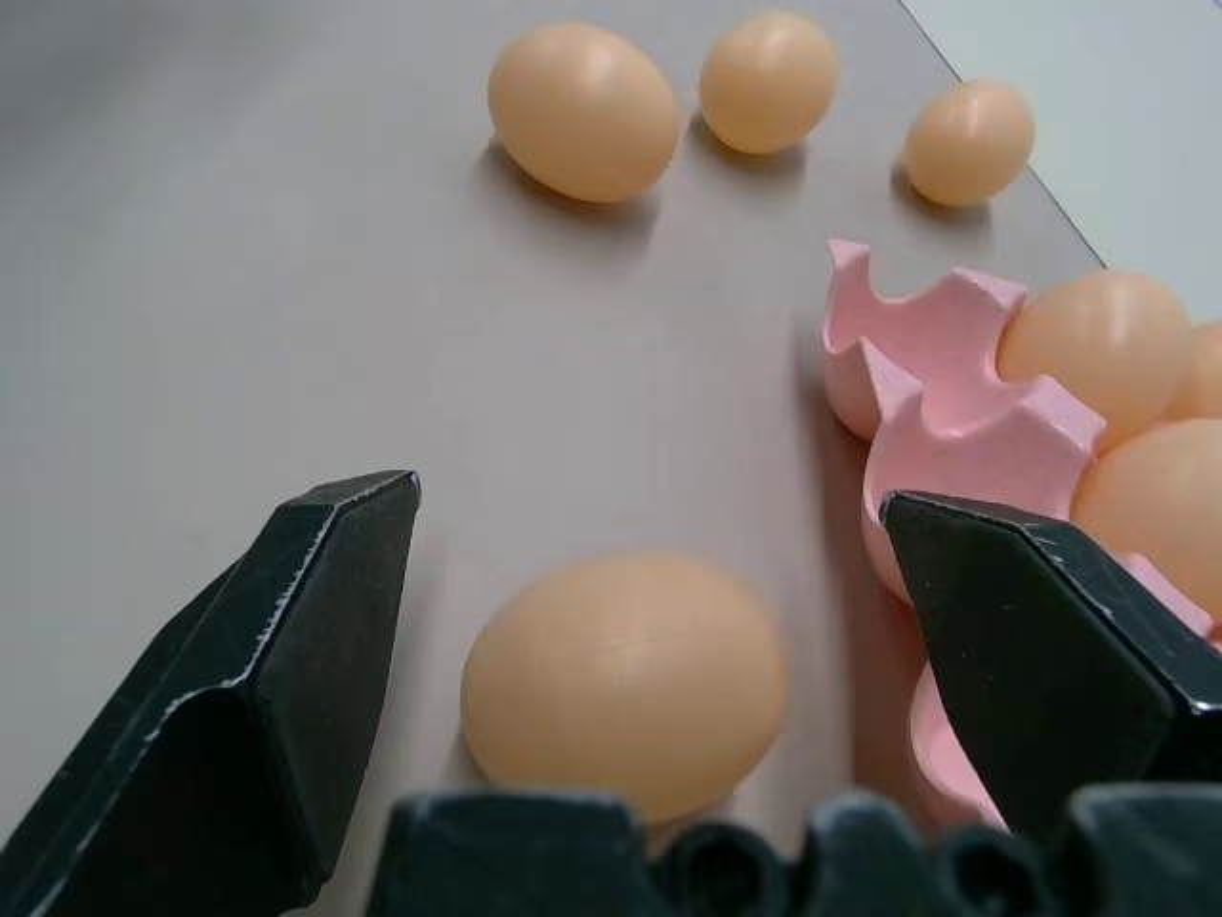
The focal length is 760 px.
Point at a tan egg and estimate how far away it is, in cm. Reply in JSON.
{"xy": [631, 679], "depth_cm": 10.3}
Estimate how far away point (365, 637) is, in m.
0.080
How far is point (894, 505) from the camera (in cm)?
9.7
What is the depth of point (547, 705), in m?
0.101
